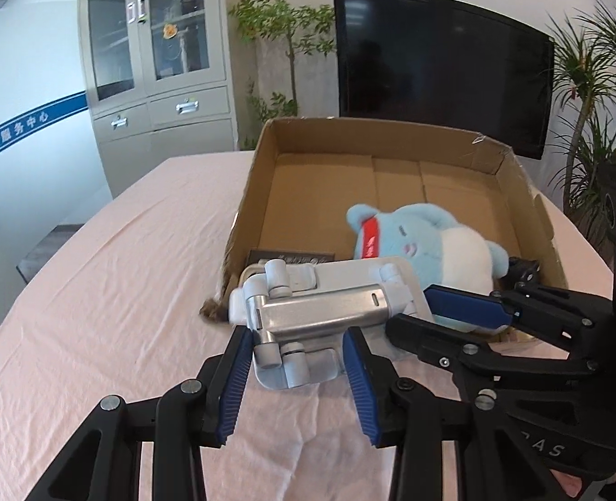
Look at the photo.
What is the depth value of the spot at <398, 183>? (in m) Around 0.413 m.
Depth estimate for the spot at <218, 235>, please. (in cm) Around 47.5 cm.
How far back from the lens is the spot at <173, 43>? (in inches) Around 31.3 in.
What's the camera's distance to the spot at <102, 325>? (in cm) Around 30.8 cm.
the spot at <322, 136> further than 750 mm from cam No.
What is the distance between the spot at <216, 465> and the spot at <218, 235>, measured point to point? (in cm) Around 37.3 cm.
